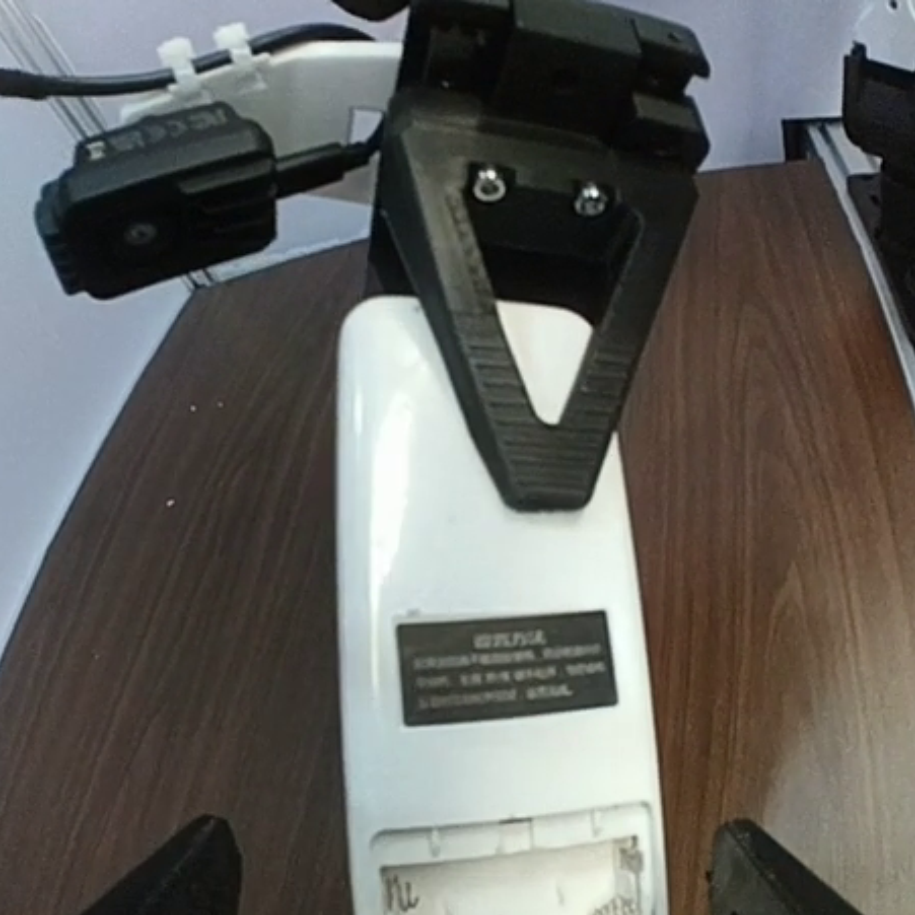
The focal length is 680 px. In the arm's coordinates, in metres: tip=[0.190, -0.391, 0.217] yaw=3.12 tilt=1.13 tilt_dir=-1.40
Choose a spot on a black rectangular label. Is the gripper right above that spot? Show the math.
Black rectangular label: at (536, 664)
Going straight down, the gripper lands at: (488, 866)
Offset right in the image ~ 0.010 m
Offset up in the image ~ 0.032 m
Image right, in the arm's axes = (cos(yaw), sin(yaw)) = (cos(3.12), sin(3.12)) = (-1.000, 0.022)
Image up, in the arm's axes = (-sin(yaw), cos(yaw)) = (-0.022, -1.000)
Move = offset right * image right + offset up * image up = 0.010 * (-1.000, 0.022) + 0.032 * (-0.022, -1.000) = (-0.011, -0.032) m
New position = tip + move = (0.190, -0.391) + (-0.011, -0.032) = (0.179, -0.423) m
Distance to move = sqrt((-0.011)**2 + (-0.032)**2) = 0.034 m
Lined up (within 0.02 m)? 0.034 >= 0.02, so no
